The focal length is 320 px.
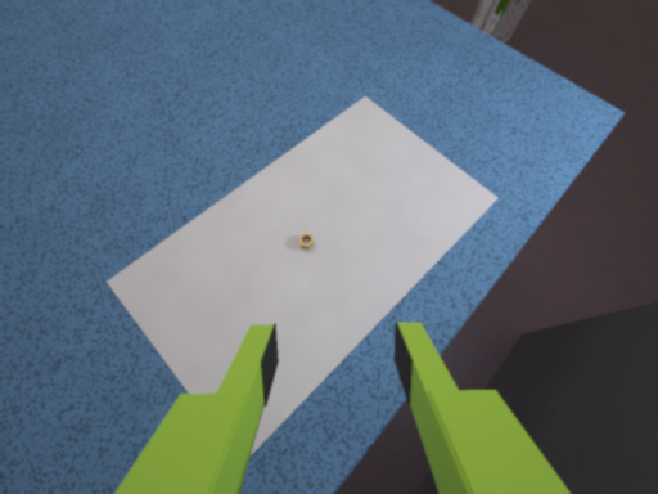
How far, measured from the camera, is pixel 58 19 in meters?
0.502

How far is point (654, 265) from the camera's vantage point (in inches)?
47.07

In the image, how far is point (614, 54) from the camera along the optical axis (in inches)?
65.14

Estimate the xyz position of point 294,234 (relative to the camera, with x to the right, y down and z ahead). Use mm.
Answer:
(-40, -14, 374)

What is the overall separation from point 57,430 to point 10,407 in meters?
0.051

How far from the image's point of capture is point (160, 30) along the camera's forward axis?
0.502 meters

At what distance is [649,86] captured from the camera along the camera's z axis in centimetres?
157.1

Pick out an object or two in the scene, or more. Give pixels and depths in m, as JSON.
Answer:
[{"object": "nut", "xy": [306, 245], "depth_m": 0.360}]

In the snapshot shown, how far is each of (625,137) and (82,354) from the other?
2020mm

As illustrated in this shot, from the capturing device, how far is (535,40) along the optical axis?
65.88 inches

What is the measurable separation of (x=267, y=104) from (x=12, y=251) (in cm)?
34.7

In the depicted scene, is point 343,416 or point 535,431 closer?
point 343,416

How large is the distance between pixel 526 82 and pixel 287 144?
37.9cm

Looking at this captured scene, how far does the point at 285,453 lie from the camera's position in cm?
29.0

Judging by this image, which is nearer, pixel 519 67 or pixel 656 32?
pixel 519 67

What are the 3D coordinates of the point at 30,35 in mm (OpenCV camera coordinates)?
(-453, -320, 486)

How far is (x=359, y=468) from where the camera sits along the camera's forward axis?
91.1 centimetres

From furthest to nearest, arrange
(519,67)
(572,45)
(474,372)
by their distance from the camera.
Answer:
(572,45), (474,372), (519,67)
